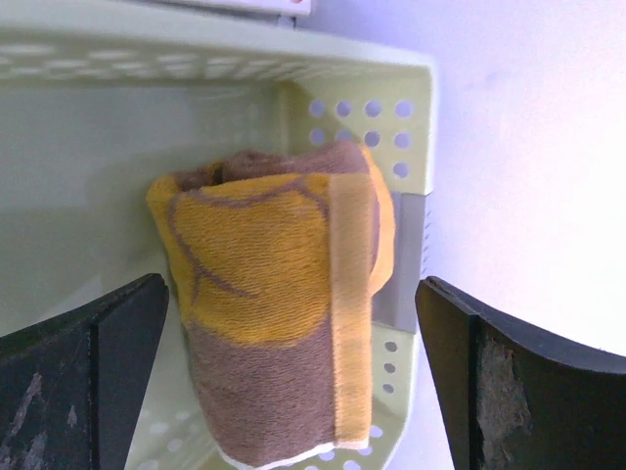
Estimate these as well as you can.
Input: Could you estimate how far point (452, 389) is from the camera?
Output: 0.113 m
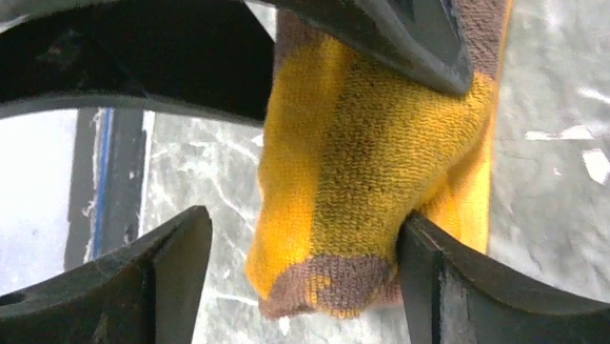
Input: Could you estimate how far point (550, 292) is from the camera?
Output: 0.076 m
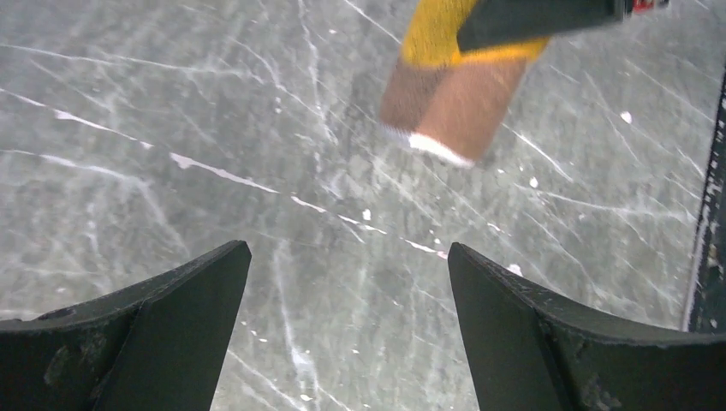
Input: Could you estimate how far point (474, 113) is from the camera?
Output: 0.218 m
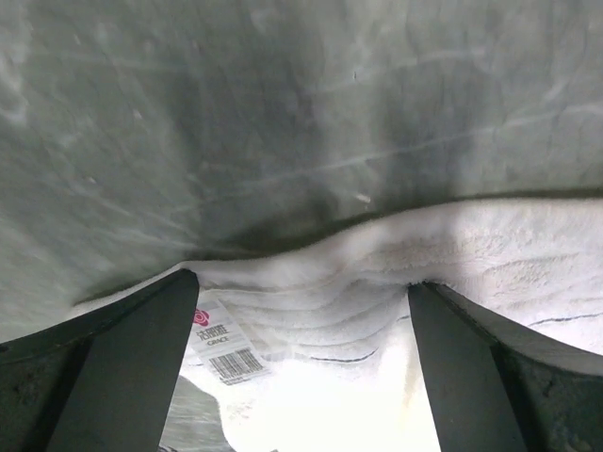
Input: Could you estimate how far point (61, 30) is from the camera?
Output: 0.088 m
